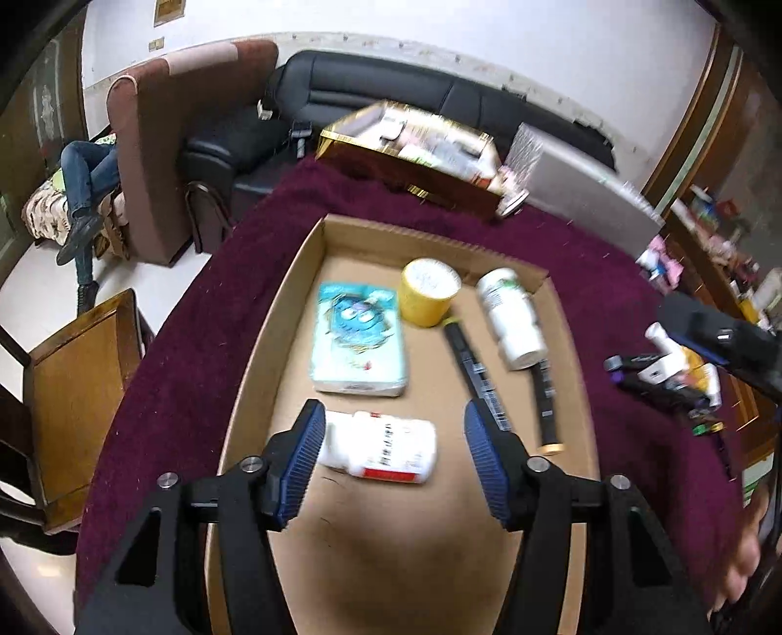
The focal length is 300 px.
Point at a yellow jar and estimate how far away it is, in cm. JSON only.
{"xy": [428, 293], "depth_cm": 19.5}
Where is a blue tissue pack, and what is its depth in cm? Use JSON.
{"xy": [357, 337], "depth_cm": 17.8}
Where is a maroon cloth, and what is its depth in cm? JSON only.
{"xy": [611, 274], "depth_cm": 36.6}
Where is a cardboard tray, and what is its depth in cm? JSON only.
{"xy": [293, 274], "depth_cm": 18.2}
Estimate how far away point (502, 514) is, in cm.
6.6
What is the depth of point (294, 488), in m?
0.080
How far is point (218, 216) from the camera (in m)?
0.995
